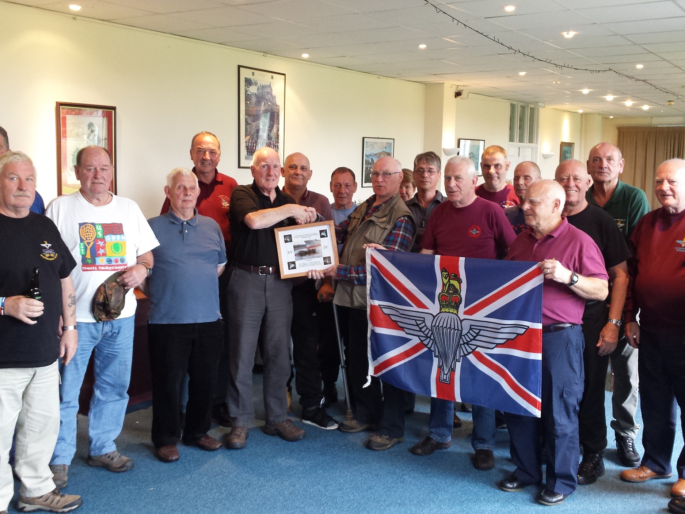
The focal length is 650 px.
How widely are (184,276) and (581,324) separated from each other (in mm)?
2072

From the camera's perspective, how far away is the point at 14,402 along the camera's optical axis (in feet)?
9.36

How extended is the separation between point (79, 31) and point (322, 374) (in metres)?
3.97

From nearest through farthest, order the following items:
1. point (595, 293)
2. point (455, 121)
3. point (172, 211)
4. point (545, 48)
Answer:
1. point (595, 293)
2. point (172, 211)
3. point (545, 48)
4. point (455, 121)

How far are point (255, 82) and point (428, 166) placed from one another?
4440mm

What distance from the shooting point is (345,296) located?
393cm

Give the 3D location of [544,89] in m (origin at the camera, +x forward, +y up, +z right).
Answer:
(11.66, 3.02, 3.66)

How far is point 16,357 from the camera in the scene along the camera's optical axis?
279 centimetres

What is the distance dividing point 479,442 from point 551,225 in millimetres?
1345

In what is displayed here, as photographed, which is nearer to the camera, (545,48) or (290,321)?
(290,321)

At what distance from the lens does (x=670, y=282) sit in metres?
3.11

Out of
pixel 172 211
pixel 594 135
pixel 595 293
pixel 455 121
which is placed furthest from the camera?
pixel 594 135

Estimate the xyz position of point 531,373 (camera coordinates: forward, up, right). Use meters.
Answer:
(3.13, -0.57, 0.92)

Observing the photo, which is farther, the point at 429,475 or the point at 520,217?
the point at 520,217

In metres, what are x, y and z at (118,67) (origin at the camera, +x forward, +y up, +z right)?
(6.35, 1.86, -2.19)

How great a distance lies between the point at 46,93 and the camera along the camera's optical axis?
5771 millimetres

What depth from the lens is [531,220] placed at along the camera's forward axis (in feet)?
10.1

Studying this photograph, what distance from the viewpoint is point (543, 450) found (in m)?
3.33

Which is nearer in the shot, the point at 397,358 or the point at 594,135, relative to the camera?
the point at 397,358

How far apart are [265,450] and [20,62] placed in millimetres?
4027

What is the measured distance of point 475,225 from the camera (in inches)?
139

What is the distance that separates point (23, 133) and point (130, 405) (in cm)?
271

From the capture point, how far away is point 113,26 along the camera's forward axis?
6.27 metres
